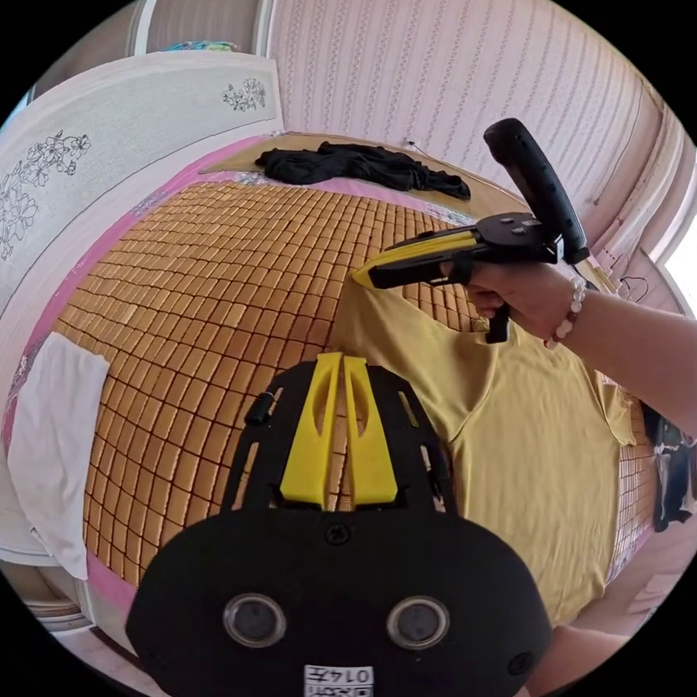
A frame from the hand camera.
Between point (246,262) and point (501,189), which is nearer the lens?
Point (246,262)
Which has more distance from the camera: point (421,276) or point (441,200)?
Point (441,200)
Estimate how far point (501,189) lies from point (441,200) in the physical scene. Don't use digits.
Ninety centimetres
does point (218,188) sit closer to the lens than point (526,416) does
No
